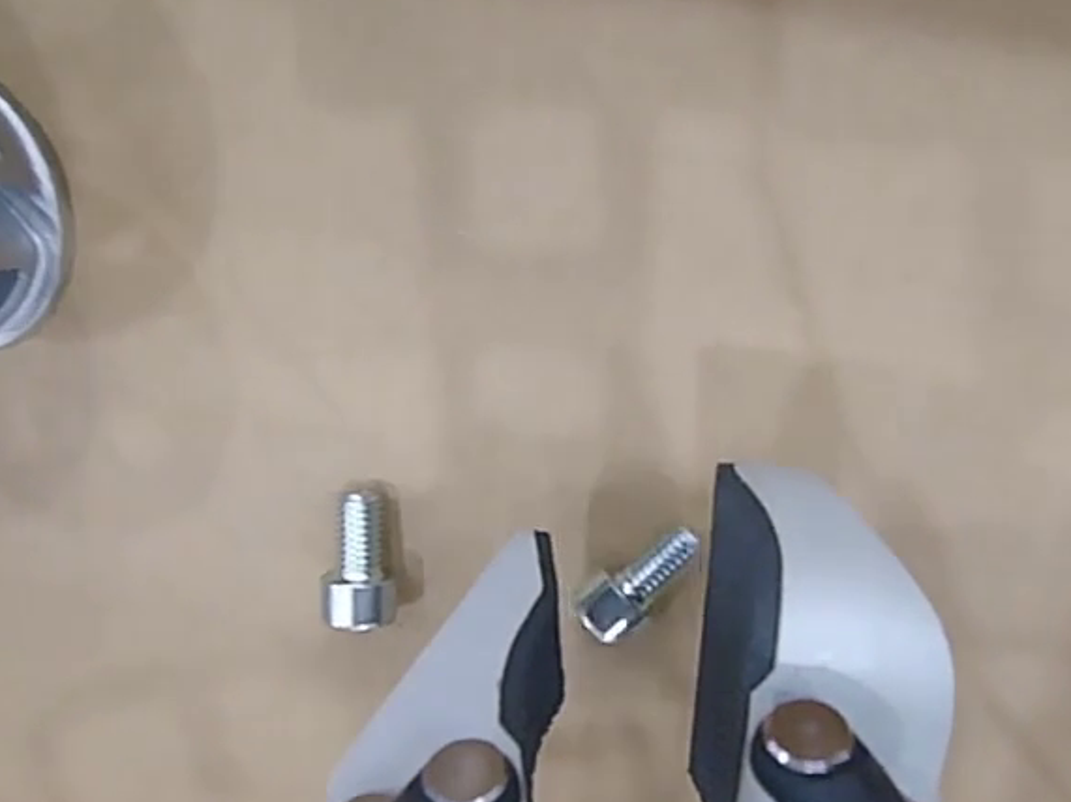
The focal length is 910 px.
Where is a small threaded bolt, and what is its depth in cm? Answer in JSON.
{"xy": [616, 602], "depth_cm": 14.0}
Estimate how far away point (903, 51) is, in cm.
11.7
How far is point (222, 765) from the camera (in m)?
0.170
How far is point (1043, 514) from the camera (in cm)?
13.7
